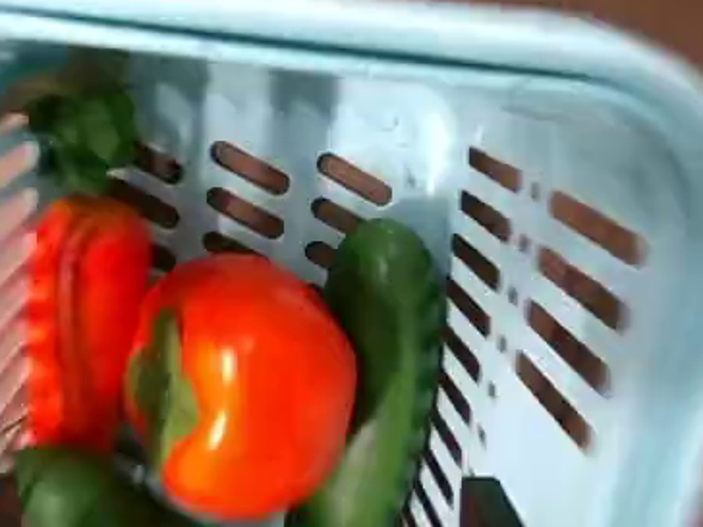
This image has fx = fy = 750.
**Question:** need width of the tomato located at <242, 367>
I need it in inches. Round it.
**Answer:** 3

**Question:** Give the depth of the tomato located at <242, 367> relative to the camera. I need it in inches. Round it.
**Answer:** 9

